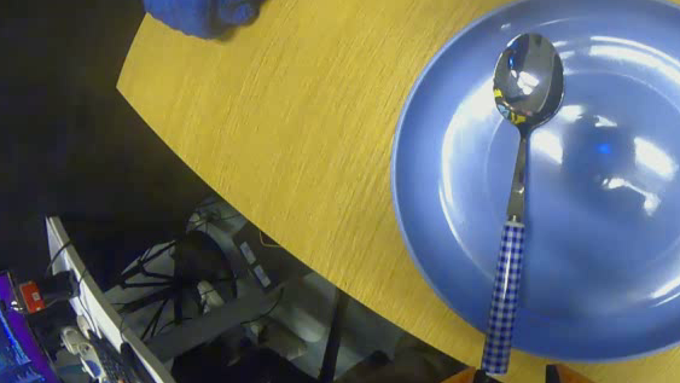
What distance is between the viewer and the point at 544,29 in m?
0.167

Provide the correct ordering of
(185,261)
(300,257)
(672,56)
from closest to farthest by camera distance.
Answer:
1. (672,56)
2. (300,257)
3. (185,261)

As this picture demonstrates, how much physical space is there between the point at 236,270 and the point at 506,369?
53.35 inches

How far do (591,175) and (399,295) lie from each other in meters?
0.144

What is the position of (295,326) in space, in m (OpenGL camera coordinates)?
(-0.191, -0.521, -1.331)

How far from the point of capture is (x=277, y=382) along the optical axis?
888 mm

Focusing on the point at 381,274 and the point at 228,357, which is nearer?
the point at 381,274

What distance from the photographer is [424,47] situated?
0.220 m

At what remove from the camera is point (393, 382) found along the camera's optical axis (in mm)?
464

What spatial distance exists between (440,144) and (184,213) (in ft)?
4.423

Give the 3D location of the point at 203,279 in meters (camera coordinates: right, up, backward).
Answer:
(-0.539, -0.343, -1.400)

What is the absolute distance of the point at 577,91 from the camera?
0.542 ft

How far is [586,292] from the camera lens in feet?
0.550

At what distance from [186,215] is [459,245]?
136.7 cm

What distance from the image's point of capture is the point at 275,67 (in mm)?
289

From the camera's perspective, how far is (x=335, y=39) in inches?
10.10

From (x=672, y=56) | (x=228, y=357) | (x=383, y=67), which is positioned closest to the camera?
(x=672, y=56)

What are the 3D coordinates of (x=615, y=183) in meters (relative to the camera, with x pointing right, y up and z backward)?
(0.132, 0.007, -0.159)

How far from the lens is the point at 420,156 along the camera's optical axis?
20.1cm

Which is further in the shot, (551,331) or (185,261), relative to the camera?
(185,261)

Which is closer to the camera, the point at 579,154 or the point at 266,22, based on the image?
the point at 579,154

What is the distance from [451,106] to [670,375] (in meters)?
0.224

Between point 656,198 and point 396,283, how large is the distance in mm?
165
